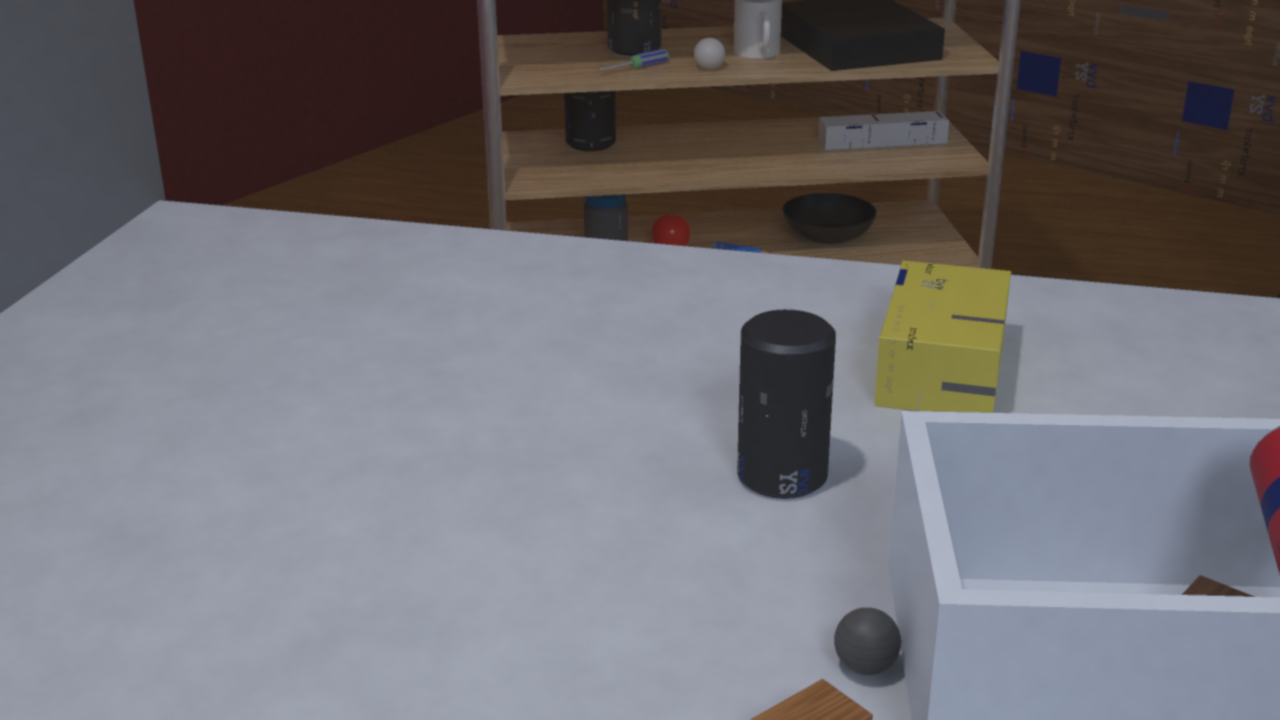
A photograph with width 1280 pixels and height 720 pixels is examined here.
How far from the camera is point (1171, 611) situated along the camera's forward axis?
2.527 ft

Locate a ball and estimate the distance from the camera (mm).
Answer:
[867, 641], 890 mm

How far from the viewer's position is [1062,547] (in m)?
0.978

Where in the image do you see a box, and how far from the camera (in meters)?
[942,339], 1.171 meters

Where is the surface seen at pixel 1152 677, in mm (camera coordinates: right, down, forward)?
(266, 165, 790)

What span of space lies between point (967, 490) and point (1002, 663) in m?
0.187

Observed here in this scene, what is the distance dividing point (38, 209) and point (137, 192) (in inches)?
6.65

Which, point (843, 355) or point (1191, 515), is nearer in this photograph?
point (1191, 515)

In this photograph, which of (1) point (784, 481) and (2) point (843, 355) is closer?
(1) point (784, 481)

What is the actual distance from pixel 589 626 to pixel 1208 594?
372 millimetres

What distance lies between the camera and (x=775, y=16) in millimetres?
2120

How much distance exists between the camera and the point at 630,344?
1.303m

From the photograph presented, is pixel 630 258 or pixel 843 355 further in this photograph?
pixel 630 258

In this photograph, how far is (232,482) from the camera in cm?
111.0

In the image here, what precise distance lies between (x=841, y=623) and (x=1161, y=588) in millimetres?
230

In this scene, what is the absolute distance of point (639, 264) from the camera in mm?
1452

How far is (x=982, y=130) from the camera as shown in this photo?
3.552 metres

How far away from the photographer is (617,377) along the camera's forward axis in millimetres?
1250

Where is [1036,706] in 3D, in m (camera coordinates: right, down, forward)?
(0.209, 0.183, 0.803)
